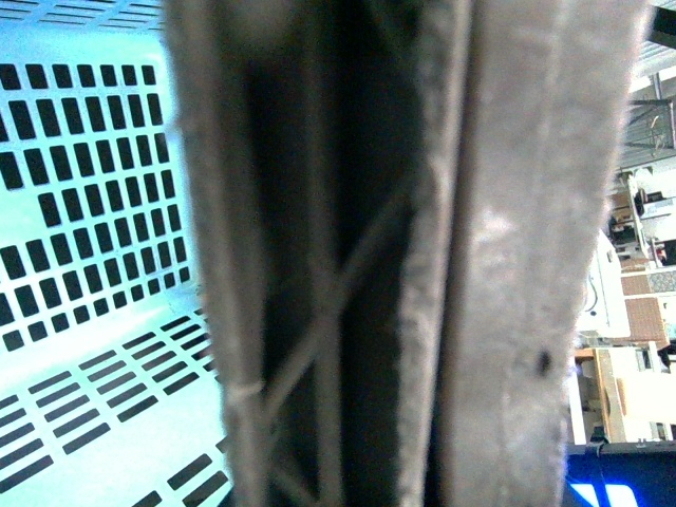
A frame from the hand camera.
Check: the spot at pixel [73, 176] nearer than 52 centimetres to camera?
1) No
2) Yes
2

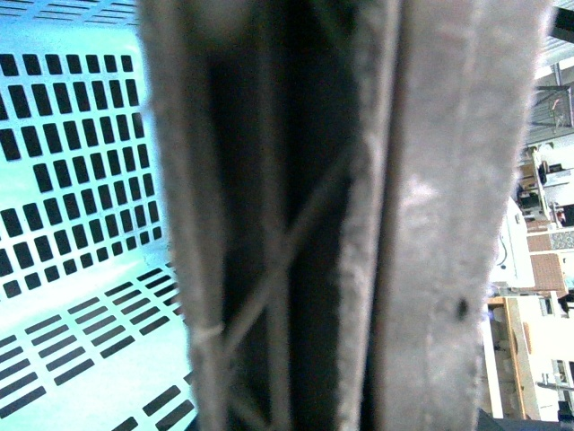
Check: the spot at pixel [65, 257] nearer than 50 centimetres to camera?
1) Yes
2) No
1

